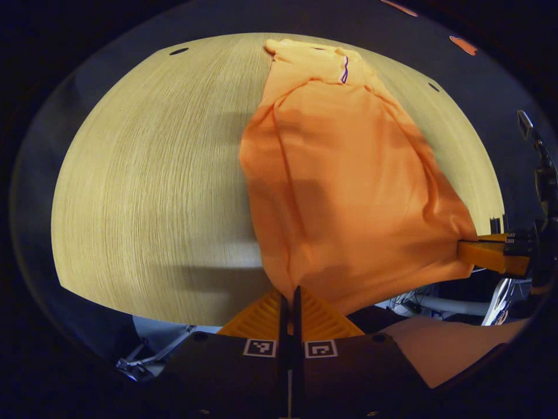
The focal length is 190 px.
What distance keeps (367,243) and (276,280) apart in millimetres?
86

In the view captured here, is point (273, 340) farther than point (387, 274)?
No

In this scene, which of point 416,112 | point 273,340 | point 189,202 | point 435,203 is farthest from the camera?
point 416,112

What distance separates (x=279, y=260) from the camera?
0.137 metres

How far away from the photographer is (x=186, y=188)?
0.143 m

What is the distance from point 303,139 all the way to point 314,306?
15.9 cm

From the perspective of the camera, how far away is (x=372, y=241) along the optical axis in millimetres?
150

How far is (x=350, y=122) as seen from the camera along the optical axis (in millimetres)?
180

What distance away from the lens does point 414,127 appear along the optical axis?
19.8cm

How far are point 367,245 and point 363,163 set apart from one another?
0.305 ft

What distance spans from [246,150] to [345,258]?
136 mm

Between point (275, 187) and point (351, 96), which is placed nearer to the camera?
point (275, 187)

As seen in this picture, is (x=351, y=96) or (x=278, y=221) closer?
(x=278, y=221)

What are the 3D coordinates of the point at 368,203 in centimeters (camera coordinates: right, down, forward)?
(8.3, -0.7, 15.8)

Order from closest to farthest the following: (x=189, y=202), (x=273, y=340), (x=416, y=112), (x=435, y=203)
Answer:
(x=273, y=340) < (x=189, y=202) < (x=435, y=203) < (x=416, y=112)

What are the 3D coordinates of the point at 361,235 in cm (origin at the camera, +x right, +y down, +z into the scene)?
(7.2, 2.6, 14.9)

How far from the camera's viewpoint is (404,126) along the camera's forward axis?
0.648 feet

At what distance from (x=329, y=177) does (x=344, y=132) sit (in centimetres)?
6.8

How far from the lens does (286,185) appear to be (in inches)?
6.01

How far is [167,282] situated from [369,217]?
189 mm

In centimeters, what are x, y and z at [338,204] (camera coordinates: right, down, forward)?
(5.0, -0.5, 15.2)

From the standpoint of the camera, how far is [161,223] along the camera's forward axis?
0.133 metres

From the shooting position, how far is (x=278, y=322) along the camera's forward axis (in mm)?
89
